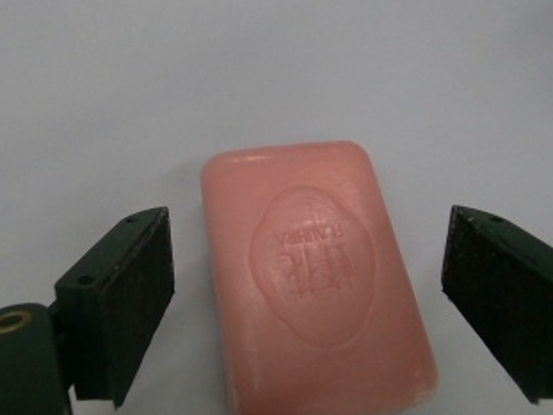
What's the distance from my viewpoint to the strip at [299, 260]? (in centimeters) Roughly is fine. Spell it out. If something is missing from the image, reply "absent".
absent
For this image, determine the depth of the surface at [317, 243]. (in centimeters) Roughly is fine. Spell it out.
eleven centimetres
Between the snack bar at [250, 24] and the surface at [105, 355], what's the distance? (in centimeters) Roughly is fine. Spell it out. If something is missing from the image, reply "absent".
absent
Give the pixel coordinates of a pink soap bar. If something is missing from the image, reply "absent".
[317, 280]
